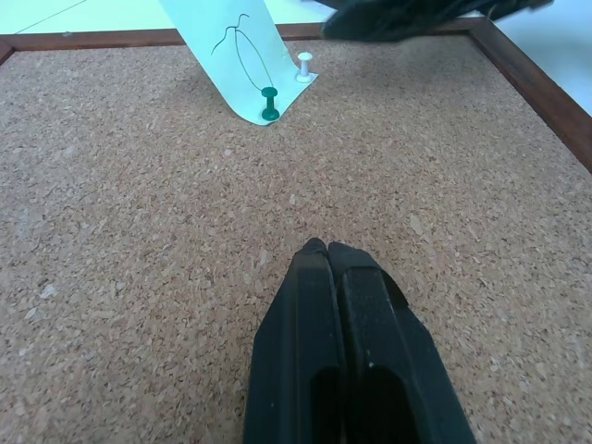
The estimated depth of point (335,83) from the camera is 17.7 cm.
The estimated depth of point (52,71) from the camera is 19.0 cm.
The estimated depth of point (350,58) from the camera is 19.4 cm.
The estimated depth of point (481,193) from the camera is 12.7 cm.
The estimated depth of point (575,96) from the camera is 18.8 cm.
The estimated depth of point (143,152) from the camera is 14.5 cm.
